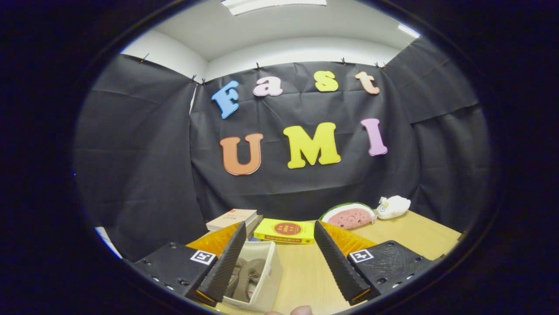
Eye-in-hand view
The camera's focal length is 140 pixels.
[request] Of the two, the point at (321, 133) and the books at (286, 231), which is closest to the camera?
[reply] the books at (286, 231)
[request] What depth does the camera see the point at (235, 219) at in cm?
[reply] about 62.0cm
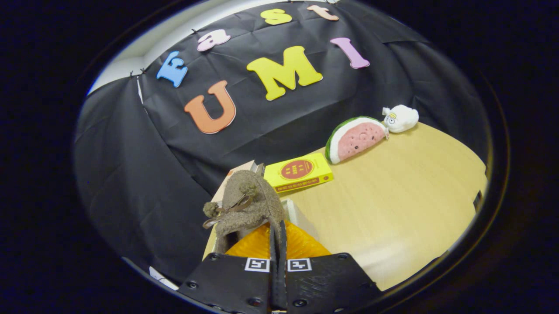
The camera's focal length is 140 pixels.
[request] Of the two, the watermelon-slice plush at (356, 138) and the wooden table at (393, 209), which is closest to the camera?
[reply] the wooden table
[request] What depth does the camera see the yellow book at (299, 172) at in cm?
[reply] about 52.8cm
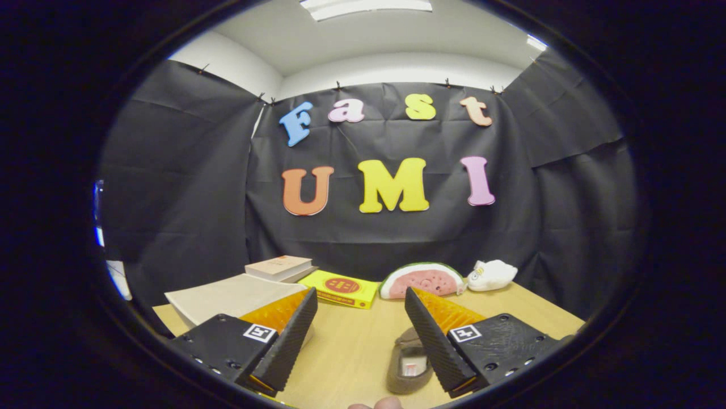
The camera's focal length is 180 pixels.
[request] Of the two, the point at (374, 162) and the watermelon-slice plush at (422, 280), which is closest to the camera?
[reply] the watermelon-slice plush at (422, 280)
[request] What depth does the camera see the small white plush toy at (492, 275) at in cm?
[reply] about 49.1cm
